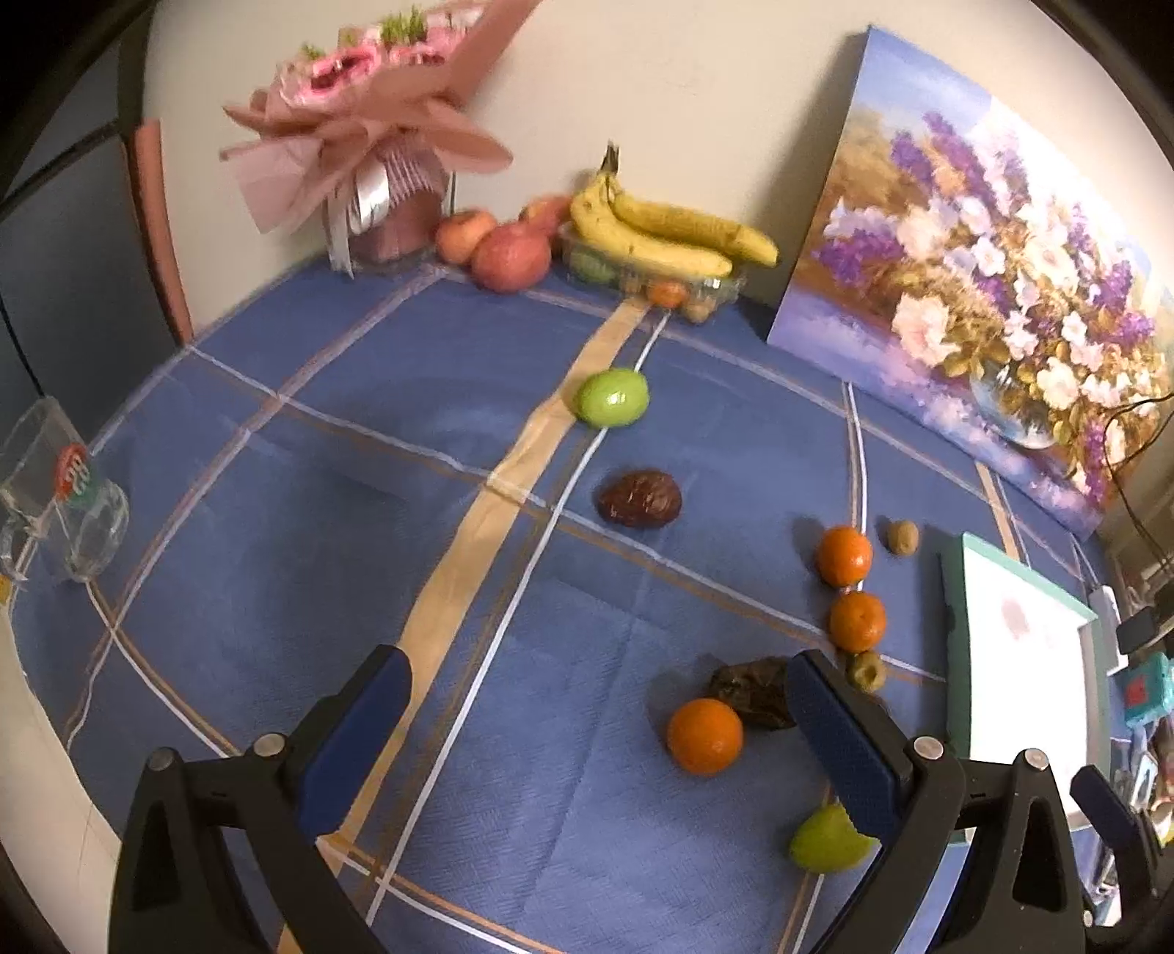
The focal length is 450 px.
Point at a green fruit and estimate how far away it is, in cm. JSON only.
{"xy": [612, 398], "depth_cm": 27.9}
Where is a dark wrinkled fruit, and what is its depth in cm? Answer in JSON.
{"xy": [638, 497], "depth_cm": 24.2}
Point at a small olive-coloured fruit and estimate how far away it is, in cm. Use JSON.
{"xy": [866, 669], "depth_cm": 21.0}
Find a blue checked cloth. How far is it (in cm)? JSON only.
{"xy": [308, 469], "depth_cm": 24.3}
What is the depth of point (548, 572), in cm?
23.3
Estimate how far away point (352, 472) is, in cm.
24.7
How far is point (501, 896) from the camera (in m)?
0.138
